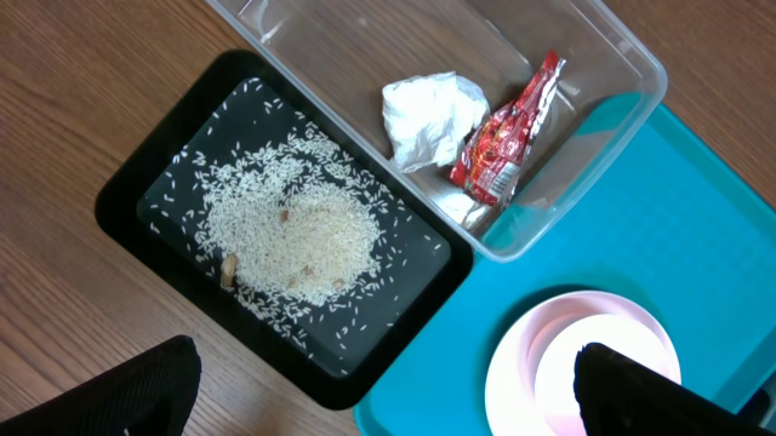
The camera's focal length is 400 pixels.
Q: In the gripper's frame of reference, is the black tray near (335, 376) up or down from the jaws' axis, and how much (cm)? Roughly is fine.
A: down 22
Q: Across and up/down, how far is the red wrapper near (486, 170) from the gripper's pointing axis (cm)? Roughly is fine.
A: right 8, down 4
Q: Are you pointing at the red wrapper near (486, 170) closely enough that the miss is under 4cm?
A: Nope.
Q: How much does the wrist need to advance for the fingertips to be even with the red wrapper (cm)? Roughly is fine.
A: 24
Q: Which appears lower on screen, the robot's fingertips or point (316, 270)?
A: The robot's fingertips.
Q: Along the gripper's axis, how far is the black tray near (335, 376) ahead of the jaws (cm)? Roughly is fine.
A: 19
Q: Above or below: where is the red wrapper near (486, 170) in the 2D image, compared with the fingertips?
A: Above.
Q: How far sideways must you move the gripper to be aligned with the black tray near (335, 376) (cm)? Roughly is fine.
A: left 5
